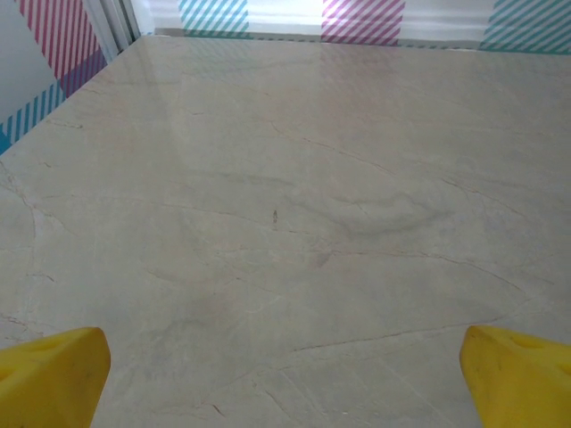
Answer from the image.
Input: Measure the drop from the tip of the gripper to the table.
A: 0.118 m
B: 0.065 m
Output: B
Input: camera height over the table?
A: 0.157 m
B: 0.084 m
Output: A
